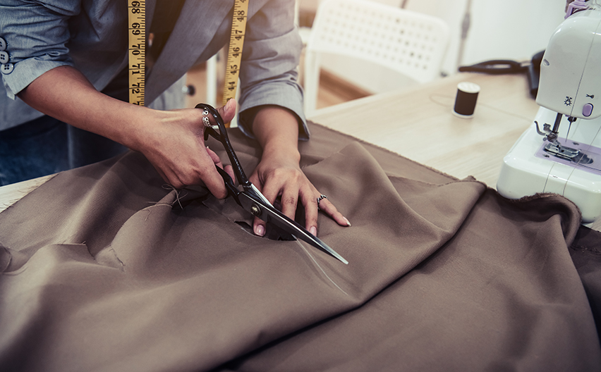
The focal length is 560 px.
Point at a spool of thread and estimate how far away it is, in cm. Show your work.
Pixel: (465, 99)
Edge pixels: (461, 117), (470, 82)
Span in the image = sqrt((470 - 461)^2 + (117 - 82)^2) = 36 px
True span ≈ 5.8 cm
Depth = focal length * true span / span in the image = 560 * 5.8 / 36 = 90.2 cm
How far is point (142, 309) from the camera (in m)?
0.468
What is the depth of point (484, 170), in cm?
75.9
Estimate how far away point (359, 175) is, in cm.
66.6
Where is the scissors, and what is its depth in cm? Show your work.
Pixel: (252, 192)
Edge pixels: (196, 105), (344, 263)
Span in the image = sqrt((344 - 196)^2 + (263 - 105)^2) = 216 px
True span ≈ 22.5 cm
Depth = focal length * true span / span in the image = 560 * 22.5 / 216 = 58.3 cm
